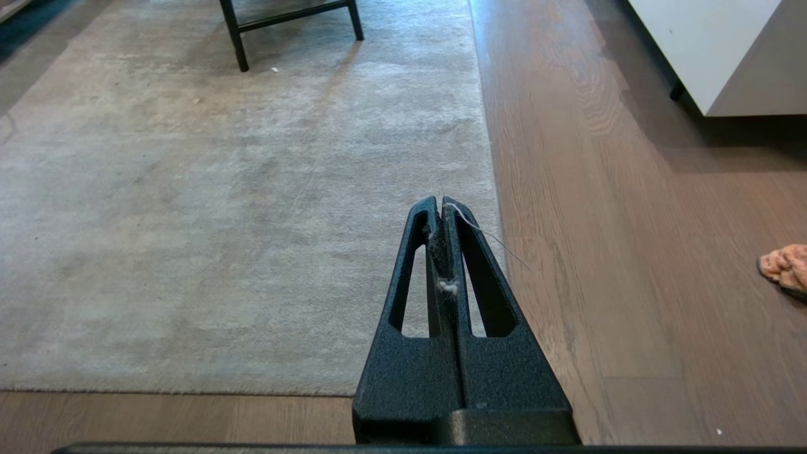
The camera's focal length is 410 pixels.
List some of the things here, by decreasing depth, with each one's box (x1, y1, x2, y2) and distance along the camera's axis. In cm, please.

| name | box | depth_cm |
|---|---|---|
| grey area rug | [0, 0, 499, 395] | 94.6 |
| white cabinet | [629, 0, 807, 116] | 83.7 |
| orange cloth | [758, 244, 807, 297] | 77.4 |

